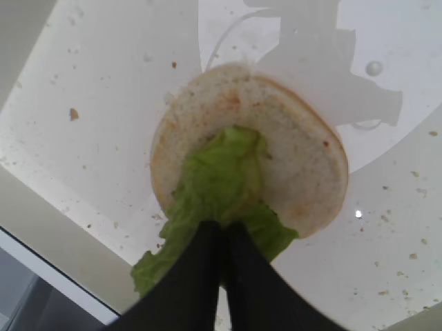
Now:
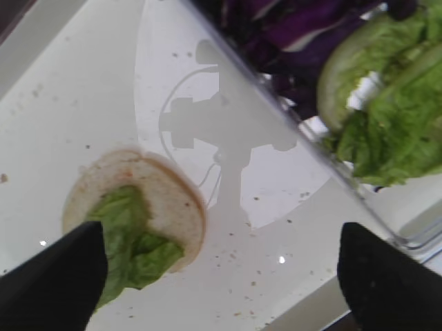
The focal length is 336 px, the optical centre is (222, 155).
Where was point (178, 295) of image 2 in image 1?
[300, 265]
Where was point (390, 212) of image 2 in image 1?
out of view
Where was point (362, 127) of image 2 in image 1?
out of view
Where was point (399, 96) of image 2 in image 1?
out of view
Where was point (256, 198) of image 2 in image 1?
[436, 132]
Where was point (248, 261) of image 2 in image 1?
[409, 226]
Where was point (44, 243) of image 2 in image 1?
[130, 196]
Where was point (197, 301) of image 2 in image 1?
[326, 274]
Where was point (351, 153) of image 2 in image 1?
out of view
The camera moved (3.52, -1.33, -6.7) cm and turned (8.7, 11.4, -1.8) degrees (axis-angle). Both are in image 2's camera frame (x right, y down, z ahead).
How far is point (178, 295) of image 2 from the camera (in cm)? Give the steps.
In image 1: (300, 265)
Lens distortion: small
Corrected for the turn = (300, 265) rotated by (-8.7, -11.4, 1.8) degrees = (230, 323)
Disparity in x = 230 - 178 = 52 px
Pixels from centre = 230 - 222 = 8 px
Depth = (focal length * move right - pixels from centre * move ahead) / disparity = (336 * 3.52 - 8 * (-6.7)) / 52 = (1182.72 - (-53.6)) / 52 = 1236.32 / 52 = 23.8 cm
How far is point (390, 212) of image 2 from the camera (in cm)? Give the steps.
In image 1: out of view, so can't triangulate
Depth by eye ~ 21.8 cm
